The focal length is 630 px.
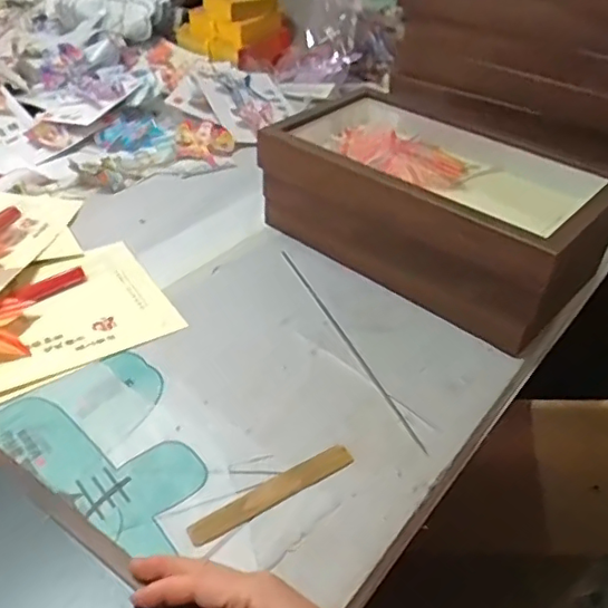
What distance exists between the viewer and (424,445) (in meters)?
0.539

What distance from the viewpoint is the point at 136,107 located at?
102.8 centimetres

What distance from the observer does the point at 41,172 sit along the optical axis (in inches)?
34.24

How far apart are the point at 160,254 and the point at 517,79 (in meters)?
0.549

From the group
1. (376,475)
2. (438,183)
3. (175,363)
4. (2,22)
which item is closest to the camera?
(376,475)

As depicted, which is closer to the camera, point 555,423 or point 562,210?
point 555,423

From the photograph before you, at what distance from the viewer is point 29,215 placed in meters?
0.788

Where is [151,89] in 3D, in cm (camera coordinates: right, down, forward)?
(-24.9, -34.7, 103.1)

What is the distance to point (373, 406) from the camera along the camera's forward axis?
57.1cm

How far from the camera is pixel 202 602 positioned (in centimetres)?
36.4

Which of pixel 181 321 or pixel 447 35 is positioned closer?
pixel 181 321

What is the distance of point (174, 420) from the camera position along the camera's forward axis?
21.46 inches

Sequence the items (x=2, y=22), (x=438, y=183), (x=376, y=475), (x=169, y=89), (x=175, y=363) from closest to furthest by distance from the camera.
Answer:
(x=376, y=475)
(x=175, y=363)
(x=438, y=183)
(x=169, y=89)
(x=2, y=22)

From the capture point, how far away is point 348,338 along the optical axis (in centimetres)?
65.0

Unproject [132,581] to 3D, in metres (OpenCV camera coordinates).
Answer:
(-0.108, 0.174, 0.388)

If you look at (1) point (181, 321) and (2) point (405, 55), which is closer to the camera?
(1) point (181, 321)

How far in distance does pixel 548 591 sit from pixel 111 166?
1006mm

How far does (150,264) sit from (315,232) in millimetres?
197

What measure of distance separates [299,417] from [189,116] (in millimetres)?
657

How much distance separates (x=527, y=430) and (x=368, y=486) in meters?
0.231

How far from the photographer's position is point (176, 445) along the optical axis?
1.715 feet

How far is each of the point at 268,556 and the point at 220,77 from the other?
866 mm

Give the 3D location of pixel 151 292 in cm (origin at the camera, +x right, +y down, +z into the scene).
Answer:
(-16.7, -1.2, 68.4)
